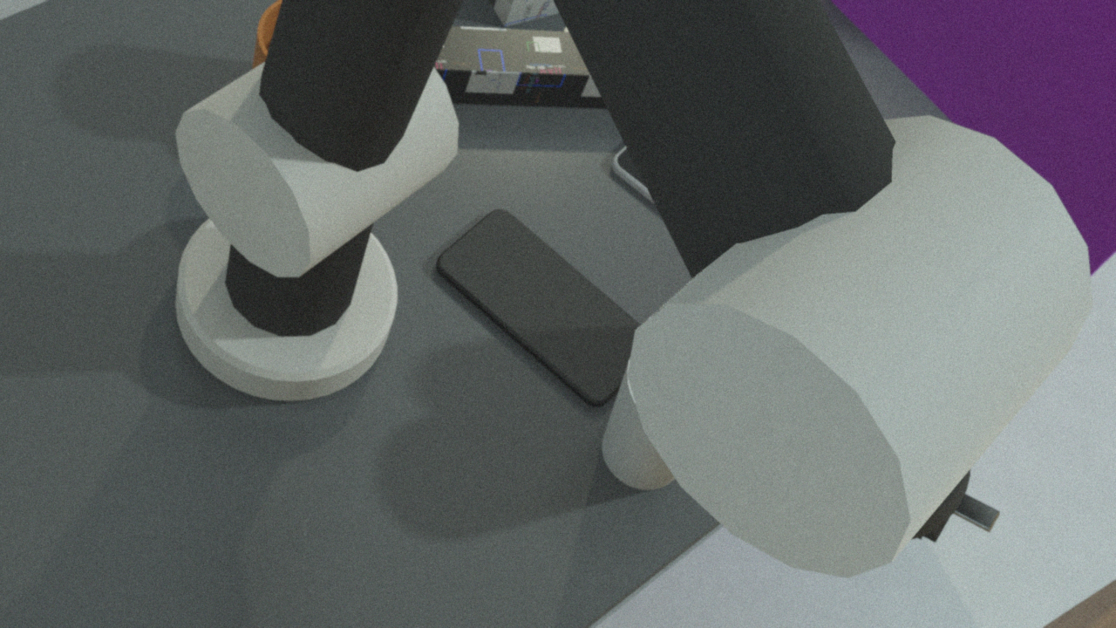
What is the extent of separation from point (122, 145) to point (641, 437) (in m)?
0.415

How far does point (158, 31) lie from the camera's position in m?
1.139

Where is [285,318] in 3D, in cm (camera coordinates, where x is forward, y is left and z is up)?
(98.0, 17.0, -0.3)

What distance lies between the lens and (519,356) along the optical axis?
3.537ft

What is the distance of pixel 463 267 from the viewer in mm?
1093

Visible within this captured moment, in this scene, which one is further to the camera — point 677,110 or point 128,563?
point 128,563

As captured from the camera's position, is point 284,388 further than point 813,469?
Yes

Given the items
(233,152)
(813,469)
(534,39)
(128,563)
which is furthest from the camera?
(534,39)

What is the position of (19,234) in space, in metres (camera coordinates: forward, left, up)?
(1.028, 0.353, 0.052)

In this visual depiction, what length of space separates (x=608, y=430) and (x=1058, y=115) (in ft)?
2.365

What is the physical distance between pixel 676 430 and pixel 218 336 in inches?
20.75

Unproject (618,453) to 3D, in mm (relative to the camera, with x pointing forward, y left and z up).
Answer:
(1025, -40, -91)

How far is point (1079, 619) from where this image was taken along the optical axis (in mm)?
1371

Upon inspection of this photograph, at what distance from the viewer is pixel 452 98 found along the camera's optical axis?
1.168m

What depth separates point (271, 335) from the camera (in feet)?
3.274

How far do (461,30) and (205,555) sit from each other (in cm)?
43.6

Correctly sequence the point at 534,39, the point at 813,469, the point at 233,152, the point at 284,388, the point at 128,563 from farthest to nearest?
the point at 534,39 → the point at 284,388 → the point at 128,563 → the point at 233,152 → the point at 813,469

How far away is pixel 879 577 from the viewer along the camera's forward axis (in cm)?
194.8

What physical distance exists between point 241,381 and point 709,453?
53.8cm

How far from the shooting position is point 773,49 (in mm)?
511

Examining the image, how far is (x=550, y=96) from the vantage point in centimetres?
118.4

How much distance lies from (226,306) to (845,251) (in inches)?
23.54
